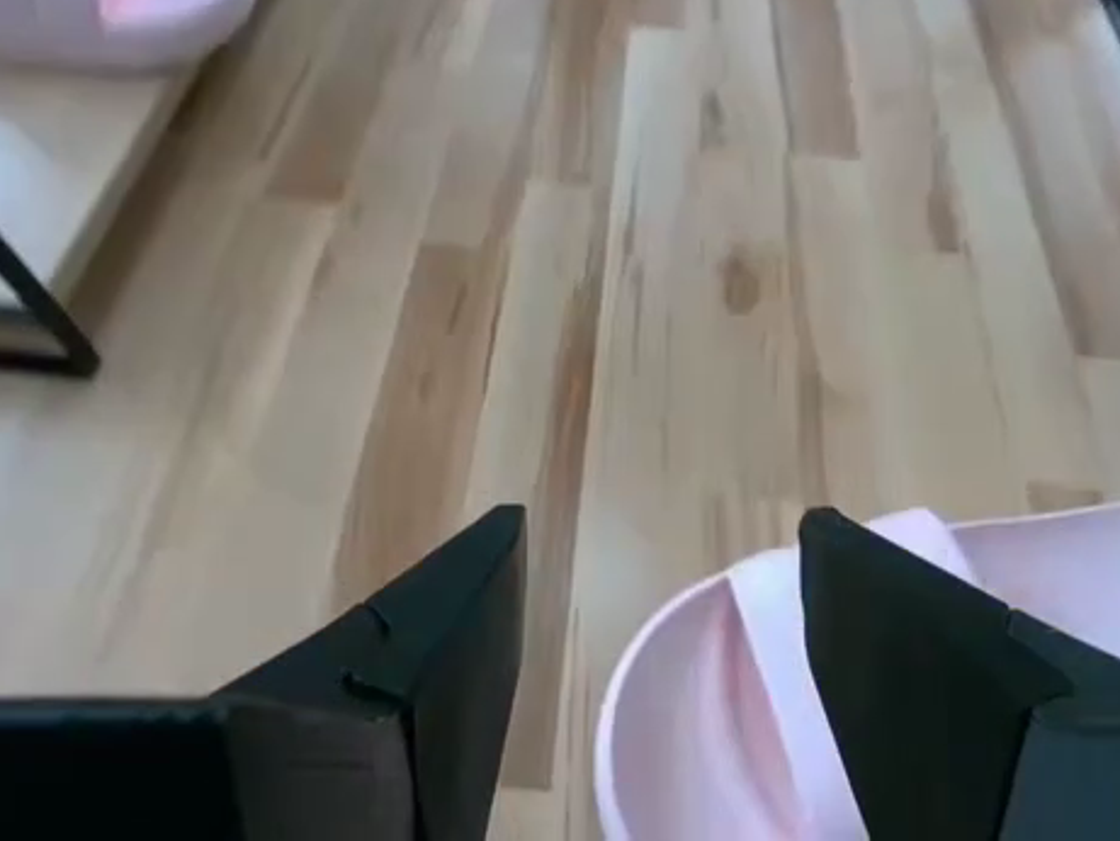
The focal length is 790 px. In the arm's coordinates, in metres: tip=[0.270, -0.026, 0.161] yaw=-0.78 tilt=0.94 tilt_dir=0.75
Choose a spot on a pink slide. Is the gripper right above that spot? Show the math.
Pink slide: pixel (76, 15)
Going straight down, the gripper lands at: (607, 768)
Gap right in the image ≈ -0.229 m
Gap up in the image ≈ 0.281 m
Image right, in the arm's axes = (cos(yaw), sin(yaw)) = (cos(-0.78), sin(-0.78)) = (0.711, -0.703)
Image up, in the arm's axes = (-sin(yaw), cos(yaw)) = (0.703, 0.711)
Move = gap right × image right + gap up × image up = -0.229 × (0.711, -0.703) + 0.281 × (0.703, 0.711) = (0.035, 0.361) m
New position = tip + move = (0.270, -0.026) + (0.035, 0.361) = (0.305, 0.335) m
Length of the move = √(0.035² + 0.361²) = 0.363 m
Lined up (within 0.02 m)? 0.363 ≥ 0.02, so no
